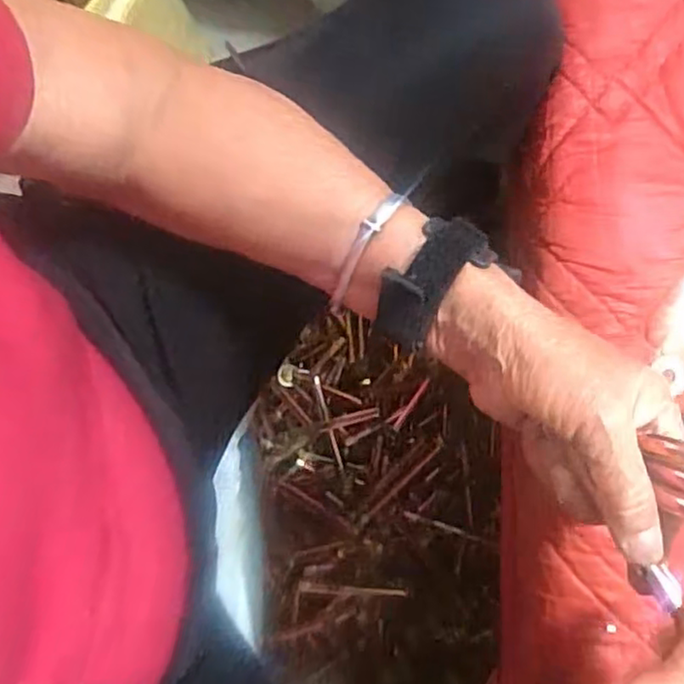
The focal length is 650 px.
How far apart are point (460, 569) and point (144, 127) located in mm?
509

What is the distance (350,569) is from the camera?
684mm

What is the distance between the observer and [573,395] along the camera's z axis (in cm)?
26.0

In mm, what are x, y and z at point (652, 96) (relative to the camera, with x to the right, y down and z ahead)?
(186, -149, 349)

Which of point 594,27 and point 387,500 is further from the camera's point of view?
point 387,500

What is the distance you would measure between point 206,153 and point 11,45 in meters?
0.077

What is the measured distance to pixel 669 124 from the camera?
1.141 ft

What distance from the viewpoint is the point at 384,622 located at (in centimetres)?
69.9

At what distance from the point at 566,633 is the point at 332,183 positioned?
26.0 cm

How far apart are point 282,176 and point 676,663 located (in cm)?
25.5

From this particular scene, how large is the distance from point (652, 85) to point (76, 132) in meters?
0.304

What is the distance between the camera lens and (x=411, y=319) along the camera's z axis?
0.972ft

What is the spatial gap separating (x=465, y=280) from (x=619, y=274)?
4.66 inches

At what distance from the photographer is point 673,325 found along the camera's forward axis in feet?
1.120

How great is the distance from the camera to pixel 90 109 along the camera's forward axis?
29.1 cm

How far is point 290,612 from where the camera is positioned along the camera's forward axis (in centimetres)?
71.4

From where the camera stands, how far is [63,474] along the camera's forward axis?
0.313 metres

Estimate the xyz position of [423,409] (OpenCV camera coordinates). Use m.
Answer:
(0.085, 0.061, 0.662)

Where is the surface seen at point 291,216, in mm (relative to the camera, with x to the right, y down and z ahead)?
(-21, -60, 311)
